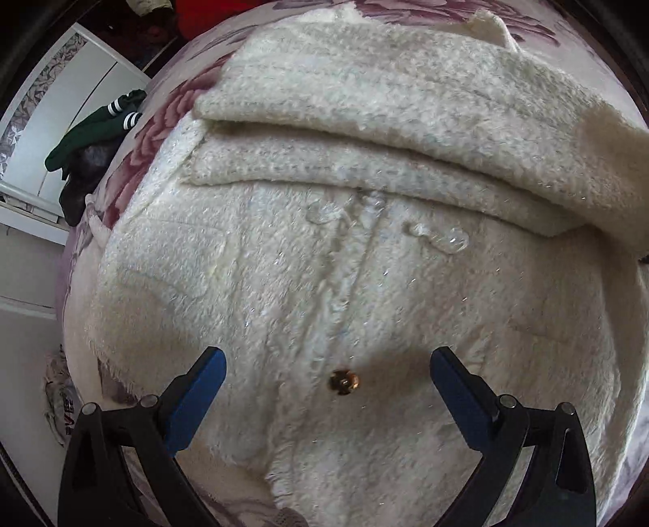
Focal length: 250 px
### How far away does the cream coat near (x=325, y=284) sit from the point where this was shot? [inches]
~5.3 in

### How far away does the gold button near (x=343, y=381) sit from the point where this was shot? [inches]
~4.6 in

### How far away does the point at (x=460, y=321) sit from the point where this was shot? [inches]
~4.5 in

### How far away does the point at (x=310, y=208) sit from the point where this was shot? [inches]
~6.2 in

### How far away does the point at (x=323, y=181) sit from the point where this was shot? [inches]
~6.1 in

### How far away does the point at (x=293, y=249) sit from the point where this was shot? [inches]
~5.9 in

